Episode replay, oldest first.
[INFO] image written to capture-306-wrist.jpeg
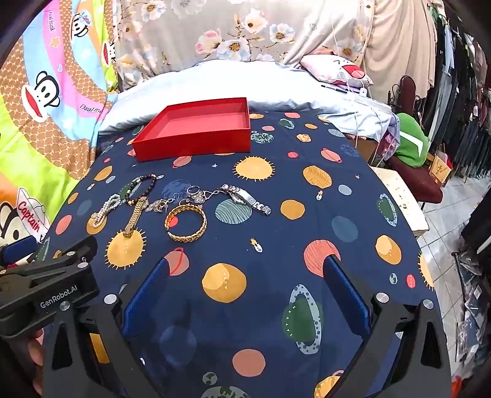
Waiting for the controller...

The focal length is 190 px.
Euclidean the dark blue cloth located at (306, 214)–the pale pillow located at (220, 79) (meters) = 0.836
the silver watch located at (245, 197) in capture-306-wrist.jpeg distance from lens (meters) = 0.262
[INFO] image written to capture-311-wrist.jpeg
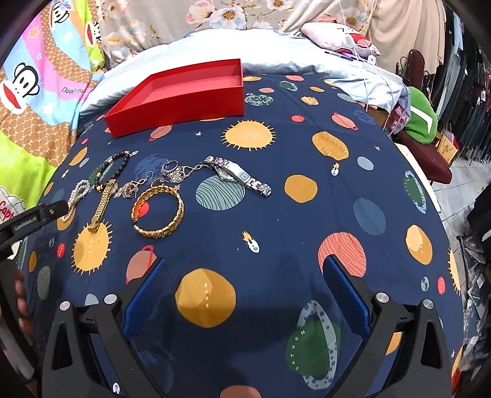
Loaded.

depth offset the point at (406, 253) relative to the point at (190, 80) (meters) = -0.262
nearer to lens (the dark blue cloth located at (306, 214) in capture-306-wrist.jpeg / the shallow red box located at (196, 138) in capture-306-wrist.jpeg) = dark blue cloth
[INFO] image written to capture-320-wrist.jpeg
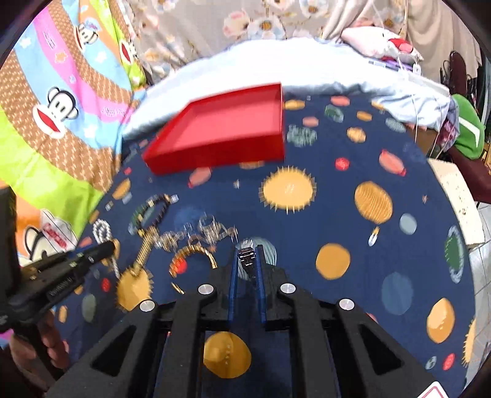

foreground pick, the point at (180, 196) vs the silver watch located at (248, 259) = silver watch located at (248, 259)
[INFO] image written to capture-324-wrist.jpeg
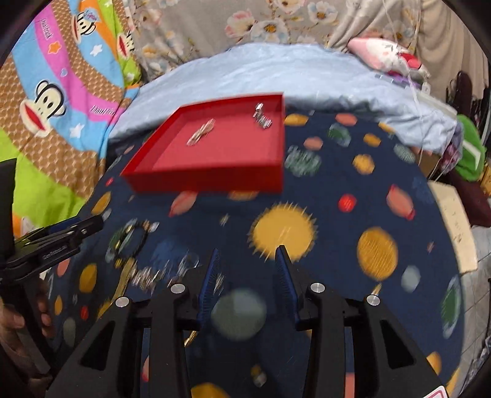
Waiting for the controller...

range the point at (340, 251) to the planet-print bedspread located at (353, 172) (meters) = 0.127
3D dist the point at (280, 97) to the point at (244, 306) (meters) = 0.367
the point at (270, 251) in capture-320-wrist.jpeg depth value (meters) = 0.189
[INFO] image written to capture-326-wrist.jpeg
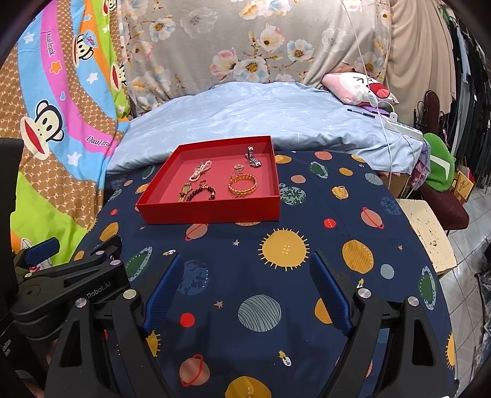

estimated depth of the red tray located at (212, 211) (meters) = 0.286
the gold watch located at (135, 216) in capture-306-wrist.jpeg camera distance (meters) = 0.251
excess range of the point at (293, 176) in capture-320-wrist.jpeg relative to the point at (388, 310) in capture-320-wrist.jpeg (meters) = 0.124
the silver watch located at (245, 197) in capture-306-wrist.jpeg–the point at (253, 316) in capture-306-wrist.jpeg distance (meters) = 0.156
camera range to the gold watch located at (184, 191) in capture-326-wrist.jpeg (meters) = 0.372
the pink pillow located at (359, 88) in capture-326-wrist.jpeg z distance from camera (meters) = 0.719
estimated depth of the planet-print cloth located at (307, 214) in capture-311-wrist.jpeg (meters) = 0.167
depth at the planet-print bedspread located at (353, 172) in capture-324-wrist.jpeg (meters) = 0.237
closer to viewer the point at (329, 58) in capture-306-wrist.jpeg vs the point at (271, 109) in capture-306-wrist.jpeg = point at (271, 109) in capture-306-wrist.jpeg
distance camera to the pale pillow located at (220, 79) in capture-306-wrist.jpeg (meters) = 0.767
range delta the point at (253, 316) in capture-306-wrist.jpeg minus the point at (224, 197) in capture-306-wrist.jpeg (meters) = -0.113
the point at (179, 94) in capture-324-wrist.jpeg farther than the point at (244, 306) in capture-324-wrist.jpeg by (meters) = 0.341
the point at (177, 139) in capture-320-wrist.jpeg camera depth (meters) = 0.389
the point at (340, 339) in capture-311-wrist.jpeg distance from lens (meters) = 0.103
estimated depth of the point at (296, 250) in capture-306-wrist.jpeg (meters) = 0.213
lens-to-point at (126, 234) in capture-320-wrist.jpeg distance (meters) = 0.260
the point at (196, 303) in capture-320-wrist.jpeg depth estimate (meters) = 0.064
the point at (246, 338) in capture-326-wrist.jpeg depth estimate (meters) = 0.171
